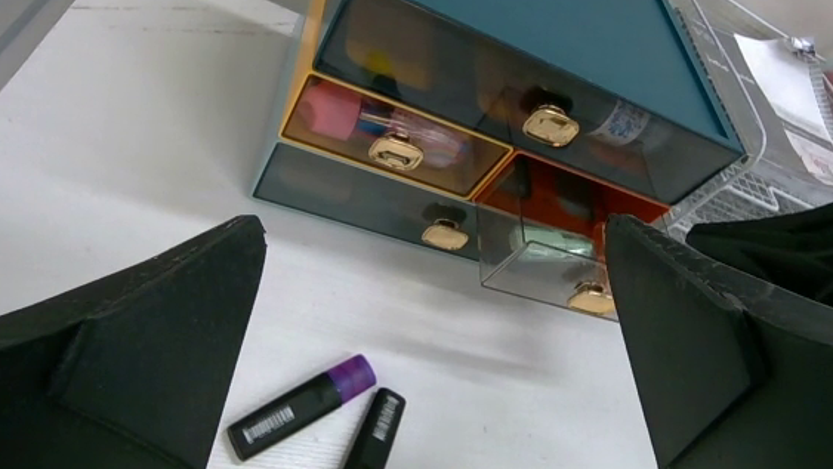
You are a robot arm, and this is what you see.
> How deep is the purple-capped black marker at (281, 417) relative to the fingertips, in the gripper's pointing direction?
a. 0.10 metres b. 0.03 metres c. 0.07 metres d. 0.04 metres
b
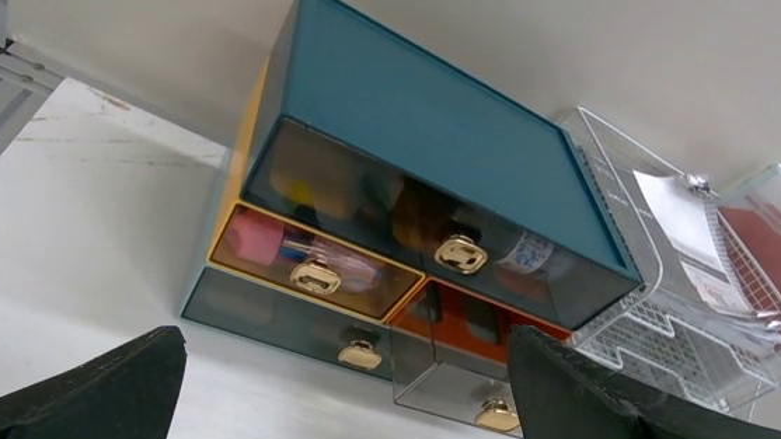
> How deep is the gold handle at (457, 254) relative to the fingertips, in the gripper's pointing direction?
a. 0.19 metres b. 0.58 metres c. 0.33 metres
a
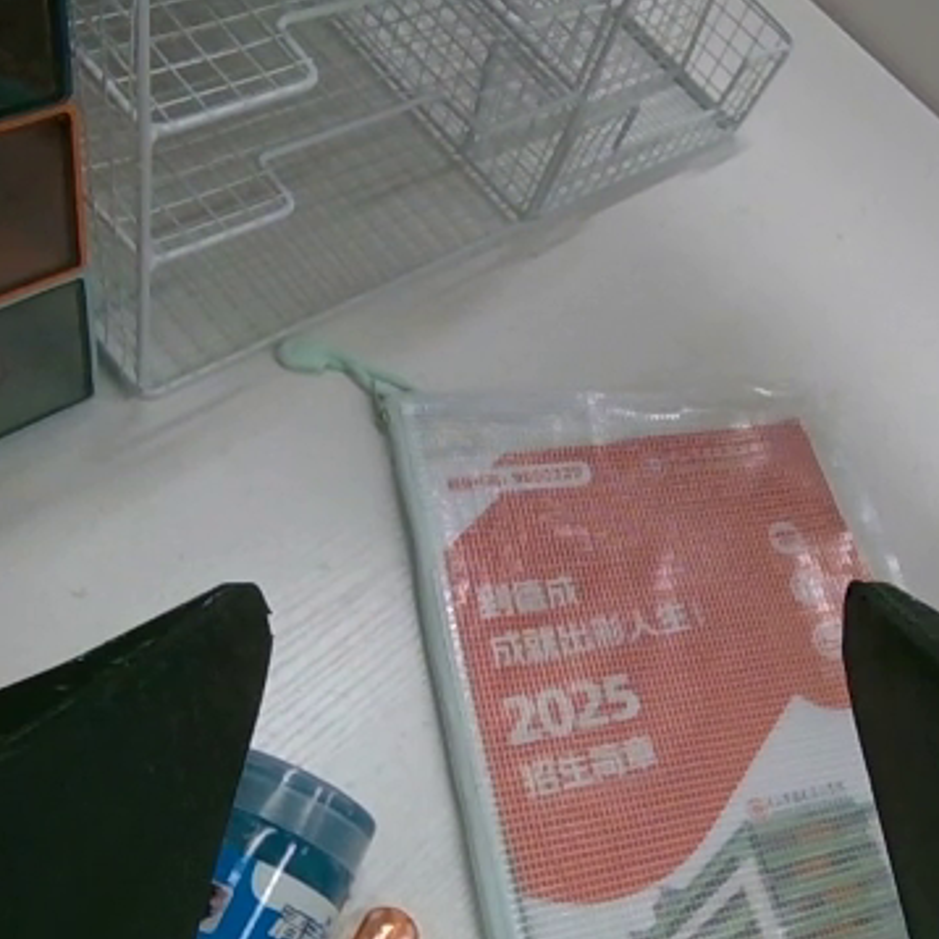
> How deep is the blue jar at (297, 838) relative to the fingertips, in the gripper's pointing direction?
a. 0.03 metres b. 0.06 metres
a
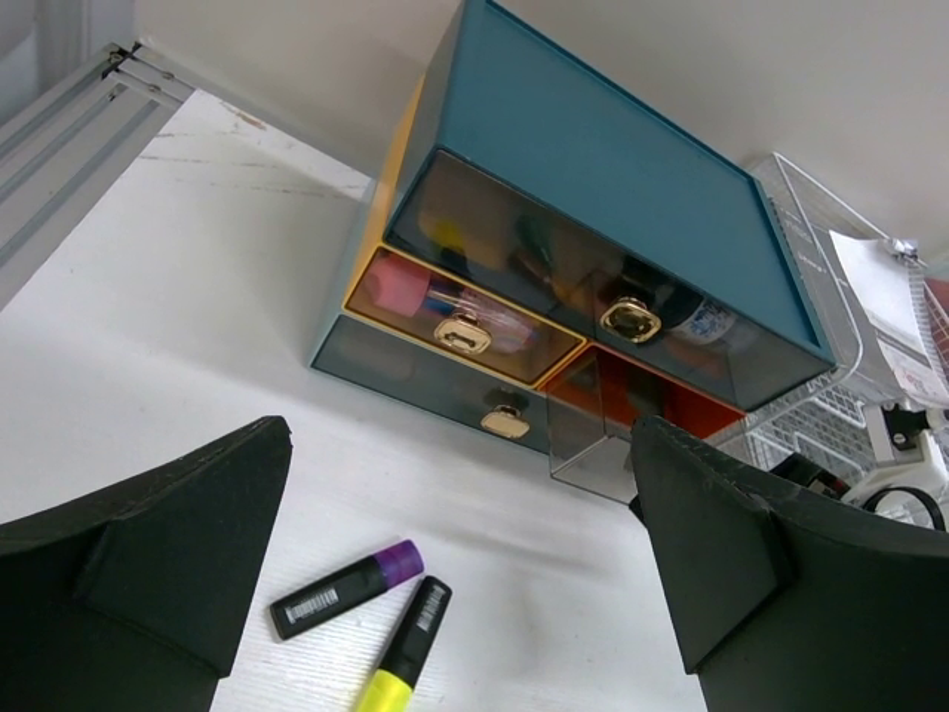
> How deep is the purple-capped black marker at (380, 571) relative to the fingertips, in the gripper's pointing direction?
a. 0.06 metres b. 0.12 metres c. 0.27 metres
a
